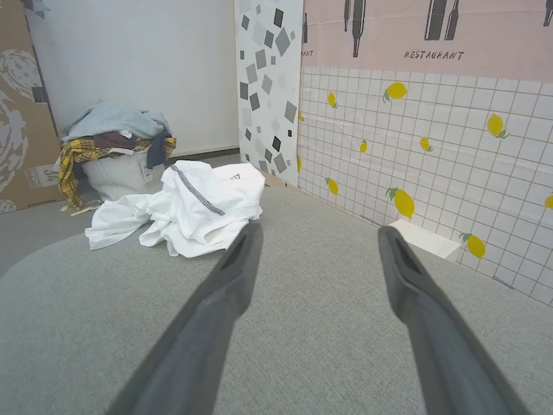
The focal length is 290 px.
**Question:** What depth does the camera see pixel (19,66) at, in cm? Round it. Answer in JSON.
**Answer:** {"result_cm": 123}

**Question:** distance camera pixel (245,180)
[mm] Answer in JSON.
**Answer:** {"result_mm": 450}

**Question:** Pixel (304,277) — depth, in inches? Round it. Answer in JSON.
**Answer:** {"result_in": 14}

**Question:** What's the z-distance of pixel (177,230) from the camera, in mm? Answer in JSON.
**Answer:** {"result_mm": 428}

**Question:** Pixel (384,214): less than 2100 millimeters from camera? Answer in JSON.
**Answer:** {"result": true}

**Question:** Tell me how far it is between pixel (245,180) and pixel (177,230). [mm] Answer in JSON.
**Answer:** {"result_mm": 121}

